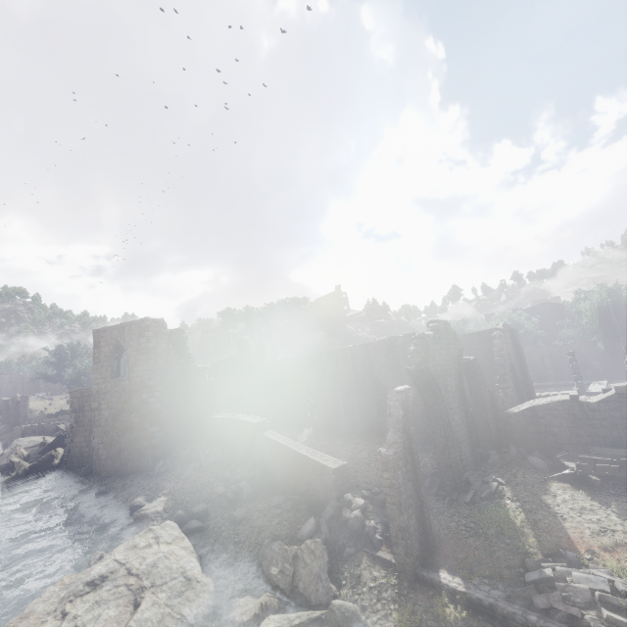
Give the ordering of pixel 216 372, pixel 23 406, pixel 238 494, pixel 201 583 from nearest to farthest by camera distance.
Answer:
1. pixel 201 583
2. pixel 238 494
3. pixel 216 372
4. pixel 23 406

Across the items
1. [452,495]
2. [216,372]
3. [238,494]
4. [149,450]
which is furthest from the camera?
[216,372]

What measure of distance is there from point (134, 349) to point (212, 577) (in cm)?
1753

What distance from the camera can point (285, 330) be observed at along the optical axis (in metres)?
71.5

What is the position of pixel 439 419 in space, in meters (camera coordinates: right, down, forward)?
(5.54, 4.68, 13.80)

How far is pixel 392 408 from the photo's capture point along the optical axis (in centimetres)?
1195

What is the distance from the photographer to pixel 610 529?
1023 centimetres

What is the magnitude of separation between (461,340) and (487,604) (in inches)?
908

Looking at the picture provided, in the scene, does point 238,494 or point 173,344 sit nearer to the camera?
point 238,494

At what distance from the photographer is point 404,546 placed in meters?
10.1

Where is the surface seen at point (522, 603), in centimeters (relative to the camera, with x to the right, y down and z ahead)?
(556, 772, 833)

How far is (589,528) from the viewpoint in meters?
10.4

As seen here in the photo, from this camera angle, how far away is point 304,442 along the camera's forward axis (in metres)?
23.4

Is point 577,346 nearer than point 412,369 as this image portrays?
No

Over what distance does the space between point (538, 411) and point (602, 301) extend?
104 ft

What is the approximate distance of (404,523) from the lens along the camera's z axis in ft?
33.3

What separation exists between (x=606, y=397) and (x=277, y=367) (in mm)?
24577

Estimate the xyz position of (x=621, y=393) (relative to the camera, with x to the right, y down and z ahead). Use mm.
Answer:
(14581, 3779, 14836)

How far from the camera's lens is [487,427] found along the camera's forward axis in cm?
1778

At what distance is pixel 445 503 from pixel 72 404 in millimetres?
30797

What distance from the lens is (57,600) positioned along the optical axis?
352 inches

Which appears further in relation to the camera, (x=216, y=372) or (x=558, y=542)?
(x=216, y=372)

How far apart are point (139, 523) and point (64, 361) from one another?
209 ft
